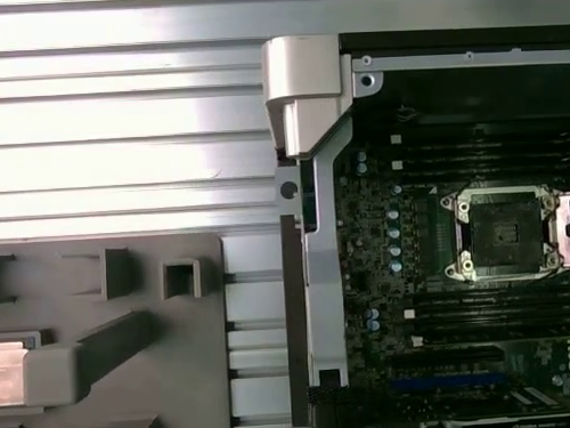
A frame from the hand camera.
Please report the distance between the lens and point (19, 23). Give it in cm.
Its depth is about 40 centimetres.
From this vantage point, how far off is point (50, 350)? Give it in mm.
Roughly 236 millimetres from the viewpoint.
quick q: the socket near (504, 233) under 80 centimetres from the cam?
Yes.
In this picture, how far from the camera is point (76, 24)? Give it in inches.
Somewhere near 16 inches.
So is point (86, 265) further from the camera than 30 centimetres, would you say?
Yes.
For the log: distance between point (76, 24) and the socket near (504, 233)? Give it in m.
Around 0.40 metres.
